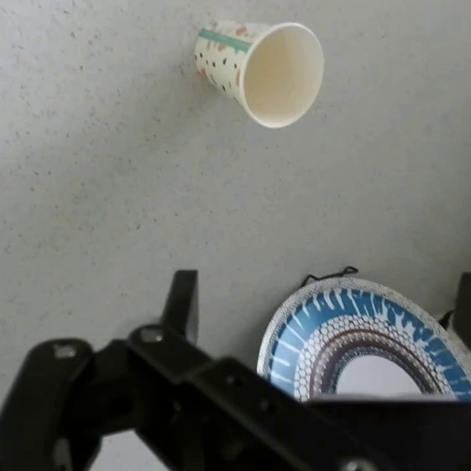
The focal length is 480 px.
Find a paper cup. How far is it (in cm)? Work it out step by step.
Position in the image: (277, 64)
Endpoints: (199, 73), (322, 76)
Apparent span = sqrt((322 - 199)^2 + (76 - 73)^2) = 123 px
True span: about 12.1 cm
Depth = focal length * true span / apparent span = 480 * 12.1 / 123 = 47.2 cm
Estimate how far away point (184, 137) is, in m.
0.516
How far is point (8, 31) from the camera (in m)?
0.383
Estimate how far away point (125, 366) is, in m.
0.112
